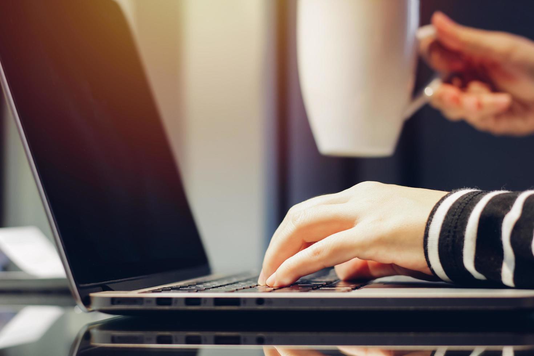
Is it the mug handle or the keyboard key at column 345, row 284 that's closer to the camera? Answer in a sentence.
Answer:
The keyboard key is nearer.
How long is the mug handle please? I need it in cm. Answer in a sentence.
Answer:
That's around 7.6 cm.
